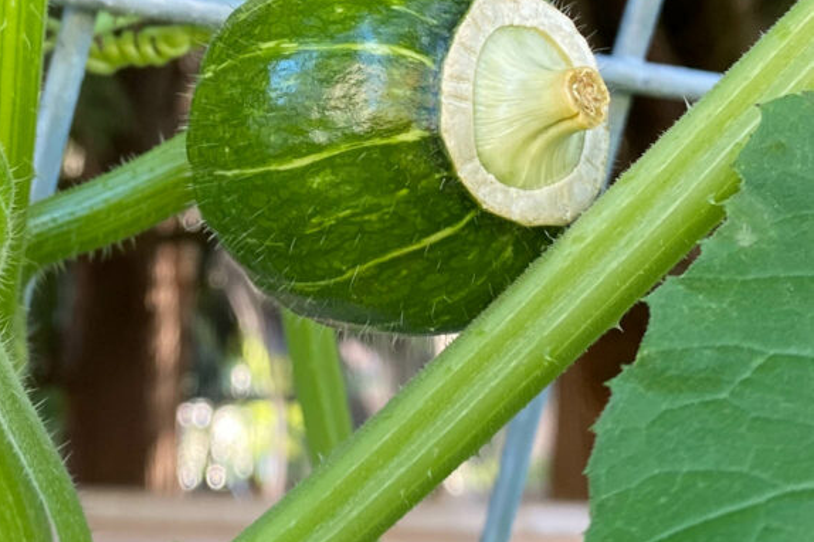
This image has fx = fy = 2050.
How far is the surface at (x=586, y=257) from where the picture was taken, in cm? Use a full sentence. Looking through the camera, the surface at (x=586, y=257) is about 25.8 centimetres away.
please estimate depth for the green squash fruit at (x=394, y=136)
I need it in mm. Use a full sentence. The green squash fruit at (x=394, y=136) is at a depth of 271 millimetres.
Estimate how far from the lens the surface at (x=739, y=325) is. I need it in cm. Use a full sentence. The surface at (x=739, y=325) sits 24.0 centimetres from the camera.
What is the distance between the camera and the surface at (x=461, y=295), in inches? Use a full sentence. The z-distance from the camera to the surface at (x=461, y=295) is 10.9 inches.
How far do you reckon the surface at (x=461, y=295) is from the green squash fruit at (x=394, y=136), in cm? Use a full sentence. The actual distance between the surface at (x=461, y=295) and the green squash fruit at (x=394, y=136) is close to 2.4 centimetres.
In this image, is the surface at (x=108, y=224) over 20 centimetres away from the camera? yes
